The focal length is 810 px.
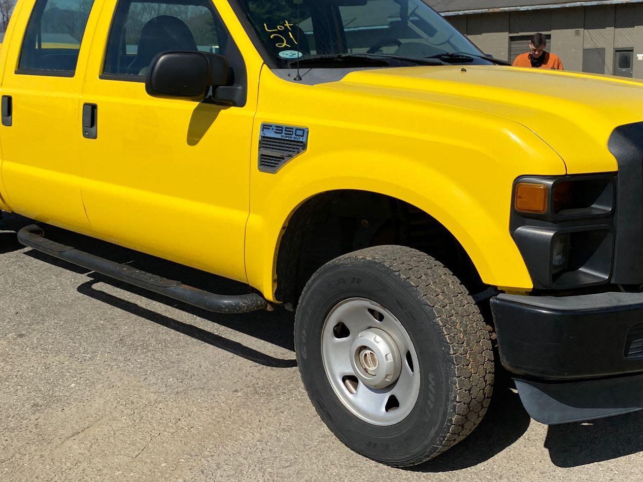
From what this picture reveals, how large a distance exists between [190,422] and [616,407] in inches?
70.2

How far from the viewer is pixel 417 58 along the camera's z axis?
4110mm

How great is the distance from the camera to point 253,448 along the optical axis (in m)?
3.40

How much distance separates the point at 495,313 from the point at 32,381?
7.85 feet

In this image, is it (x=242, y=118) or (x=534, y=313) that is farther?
(x=242, y=118)

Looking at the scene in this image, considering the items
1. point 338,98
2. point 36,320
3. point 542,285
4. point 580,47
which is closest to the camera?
point 542,285

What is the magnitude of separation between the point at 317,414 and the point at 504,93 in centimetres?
163

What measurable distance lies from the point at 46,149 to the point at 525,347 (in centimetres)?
311

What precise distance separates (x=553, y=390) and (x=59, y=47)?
3.40 metres

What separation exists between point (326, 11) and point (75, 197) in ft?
5.76

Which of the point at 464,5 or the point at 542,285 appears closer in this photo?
the point at 542,285

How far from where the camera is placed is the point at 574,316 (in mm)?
2733

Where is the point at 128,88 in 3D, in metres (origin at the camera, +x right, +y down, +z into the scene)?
(-1.00, -0.79, 4.12)

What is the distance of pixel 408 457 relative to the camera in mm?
3159

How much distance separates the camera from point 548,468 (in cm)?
330

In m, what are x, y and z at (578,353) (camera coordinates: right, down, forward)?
(0.88, 0.38, 2.79)

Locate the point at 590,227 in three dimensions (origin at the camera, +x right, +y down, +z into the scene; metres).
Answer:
(0.92, -0.05, 2.77)

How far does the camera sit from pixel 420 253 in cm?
320

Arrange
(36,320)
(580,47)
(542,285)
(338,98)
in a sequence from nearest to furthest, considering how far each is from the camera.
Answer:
(542,285), (338,98), (36,320), (580,47)

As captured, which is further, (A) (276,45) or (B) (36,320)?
(B) (36,320)

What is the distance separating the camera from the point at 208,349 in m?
4.47

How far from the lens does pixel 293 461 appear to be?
131 inches

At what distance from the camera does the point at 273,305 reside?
12.7ft
